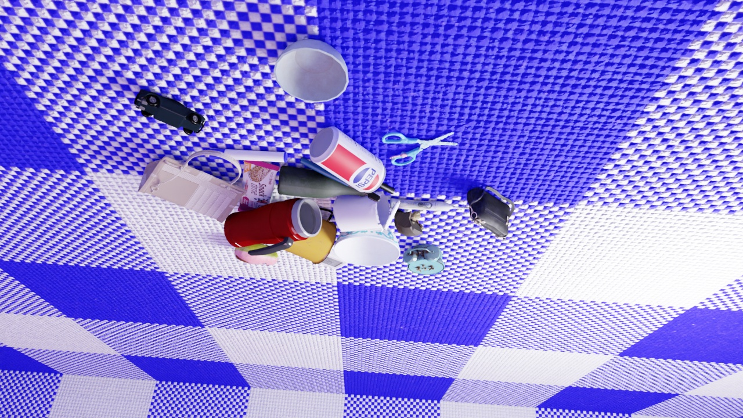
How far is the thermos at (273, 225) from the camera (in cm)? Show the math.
Edges: (226, 239), (321, 214)
Physical span across the view ≈ 19.8 cm
Span in pixels = √((321 - 226)² + (239 - 214)²) = 98 px
Focal length ≈ 530 px
Depth = focal length × physical span / span in pixels = 530 × 19.8 / 98 = 107.1 cm
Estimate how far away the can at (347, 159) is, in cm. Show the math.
Edges: (314, 137), (381, 184)
Physical span across the view ≈ 14.4 cm
Span in pixels = √((381 - 314)² + (184 - 137)²) = 82 px
Depth = focal length × physical span / span in pixels = 530 × 14.4 / 82 = 93.1 cm
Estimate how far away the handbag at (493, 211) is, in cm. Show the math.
Edges: (466, 194), (508, 222)
Physical span across the view ≈ 9.9 cm
Span in pixels = √((508 - 466)² + (222 - 194)²) = 50 px
Depth = focal length × physical span / span in pixels = 530 × 9.9 / 50 = 104.9 cm
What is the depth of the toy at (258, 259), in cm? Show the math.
Edges: (234, 254), (277, 254)
Physical span across the view ≈ 10.6 cm
Span in pixels = 277 - 234 = 43 px
Depth = focal length × physical span / span in pixels = 530 × 10.6 / 43 = 130.7 cm
